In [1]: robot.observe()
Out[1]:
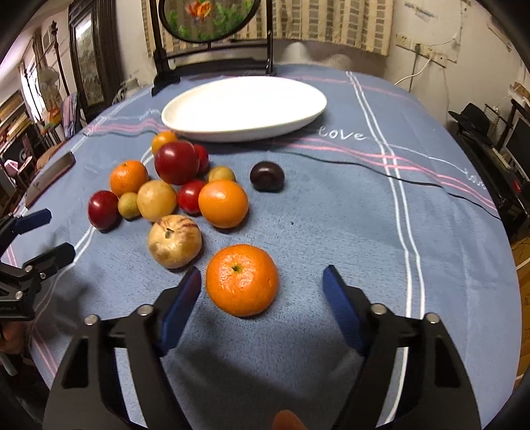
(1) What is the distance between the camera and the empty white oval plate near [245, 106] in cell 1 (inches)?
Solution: 12.1 inches.
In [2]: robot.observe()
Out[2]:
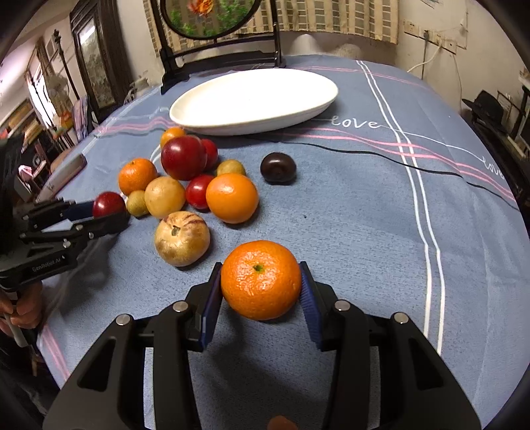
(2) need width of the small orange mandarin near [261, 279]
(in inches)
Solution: 1.6 inches.
